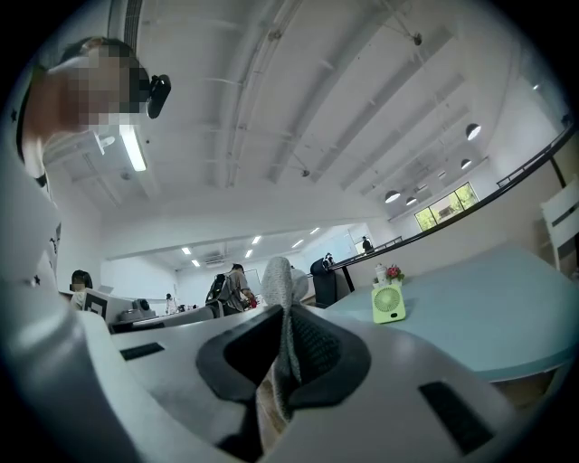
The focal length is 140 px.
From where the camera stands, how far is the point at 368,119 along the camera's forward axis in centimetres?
226.2

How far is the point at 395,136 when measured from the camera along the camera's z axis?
9.240ft

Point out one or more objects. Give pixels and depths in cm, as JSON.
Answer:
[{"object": "fan", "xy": [388, 303], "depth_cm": 44.7}, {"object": "grey cloth", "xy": [281, 299], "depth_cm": 9.6}]

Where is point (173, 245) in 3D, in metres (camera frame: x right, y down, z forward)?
(-2.056, 0.192, 1.955)

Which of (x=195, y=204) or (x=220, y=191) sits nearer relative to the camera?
(x=195, y=204)

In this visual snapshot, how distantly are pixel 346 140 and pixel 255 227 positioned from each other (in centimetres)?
307.7

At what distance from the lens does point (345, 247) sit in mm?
5396

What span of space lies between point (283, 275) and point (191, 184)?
131.75 inches

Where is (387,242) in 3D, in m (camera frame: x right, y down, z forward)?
(4.133, 0.347, 5.033)

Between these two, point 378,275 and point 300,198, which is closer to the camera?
point 378,275

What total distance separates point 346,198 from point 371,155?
172.4cm

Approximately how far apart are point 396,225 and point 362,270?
6.157m

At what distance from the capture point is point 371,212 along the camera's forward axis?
17.001 ft

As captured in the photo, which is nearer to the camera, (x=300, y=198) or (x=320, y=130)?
(x=320, y=130)

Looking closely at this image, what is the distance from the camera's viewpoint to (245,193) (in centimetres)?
296.3

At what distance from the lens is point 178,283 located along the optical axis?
15.944ft

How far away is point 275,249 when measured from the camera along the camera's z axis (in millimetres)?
6151

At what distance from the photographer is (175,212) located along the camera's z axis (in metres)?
2.127
